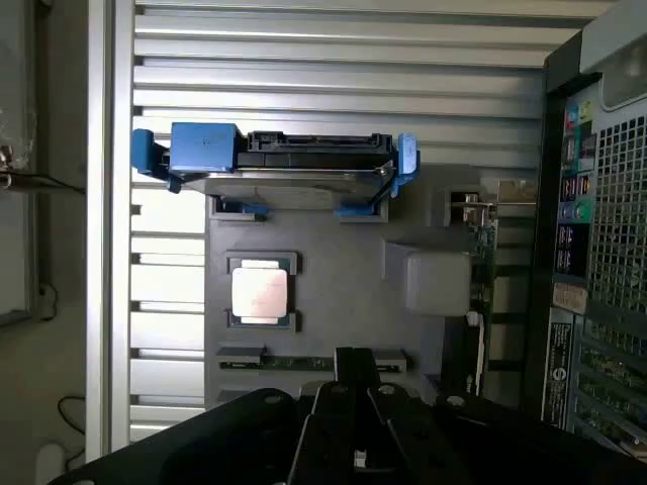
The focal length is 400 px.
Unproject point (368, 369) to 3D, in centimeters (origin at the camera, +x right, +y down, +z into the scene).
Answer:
(1.5, 4.1, 13.2)

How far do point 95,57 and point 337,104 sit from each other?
200mm

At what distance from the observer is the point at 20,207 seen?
109.3 cm

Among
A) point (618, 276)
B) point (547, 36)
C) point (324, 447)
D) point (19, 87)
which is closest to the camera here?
point (324, 447)

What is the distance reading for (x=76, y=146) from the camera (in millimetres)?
1166

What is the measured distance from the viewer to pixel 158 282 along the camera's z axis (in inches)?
12.92

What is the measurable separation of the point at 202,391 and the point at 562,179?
329 mm

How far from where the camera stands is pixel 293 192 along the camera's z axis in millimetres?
215

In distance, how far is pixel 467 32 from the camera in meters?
0.314

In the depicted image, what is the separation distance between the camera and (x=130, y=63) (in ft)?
1.058

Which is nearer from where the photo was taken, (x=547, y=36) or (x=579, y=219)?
(x=579, y=219)

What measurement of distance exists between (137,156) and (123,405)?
0.259 m

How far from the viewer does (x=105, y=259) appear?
0.329 meters

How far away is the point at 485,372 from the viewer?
0.244m

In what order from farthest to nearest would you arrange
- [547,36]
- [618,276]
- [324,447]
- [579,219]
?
[547,36]
[579,219]
[618,276]
[324,447]

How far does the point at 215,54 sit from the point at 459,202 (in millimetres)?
226

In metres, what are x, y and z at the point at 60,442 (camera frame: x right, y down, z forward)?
(-0.818, 0.608, 1.226)

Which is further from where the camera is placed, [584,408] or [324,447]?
[584,408]

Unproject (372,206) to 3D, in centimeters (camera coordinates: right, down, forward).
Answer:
(3.5, -2.9, 28.2)

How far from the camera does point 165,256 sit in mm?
329

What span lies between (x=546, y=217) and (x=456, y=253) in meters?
0.166

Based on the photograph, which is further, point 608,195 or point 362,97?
point 362,97

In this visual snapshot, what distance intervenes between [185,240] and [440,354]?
0.226 metres
